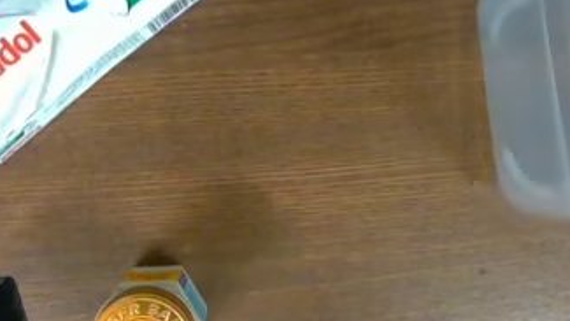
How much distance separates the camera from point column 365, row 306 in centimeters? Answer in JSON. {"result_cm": 27.4}
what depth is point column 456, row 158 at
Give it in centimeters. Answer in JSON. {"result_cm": 27.6}
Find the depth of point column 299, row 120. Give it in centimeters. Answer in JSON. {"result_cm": 26.9}
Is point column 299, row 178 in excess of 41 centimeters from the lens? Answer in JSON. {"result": false}
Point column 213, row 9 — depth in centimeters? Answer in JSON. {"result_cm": 26.4}
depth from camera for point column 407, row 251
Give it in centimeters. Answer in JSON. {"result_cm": 27.5}
